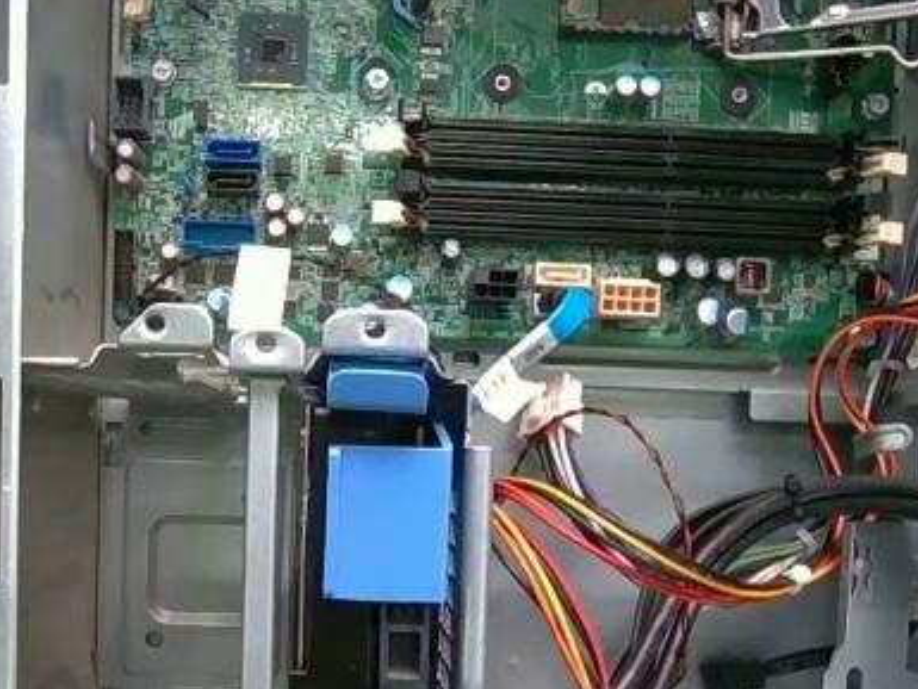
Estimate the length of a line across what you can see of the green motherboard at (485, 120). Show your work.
True size: about 24.4 cm
Edges: (115, 108), (888, 134)
Size in pixels = sqrt((888 - 115)^2 + (134 - 108)^2) = 773 px
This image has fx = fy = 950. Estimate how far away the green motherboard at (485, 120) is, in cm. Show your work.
Depth = focal length * true size / size in pixels = 950 * 24.4 / 773 = 30.0 cm
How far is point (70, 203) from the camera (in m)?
0.26
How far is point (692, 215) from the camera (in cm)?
29.3
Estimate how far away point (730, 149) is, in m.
0.29
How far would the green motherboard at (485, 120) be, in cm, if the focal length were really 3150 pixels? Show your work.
Depth = focal length * true size / size in pixels = 3150 * 24.4 / 773 = 99.4 cm
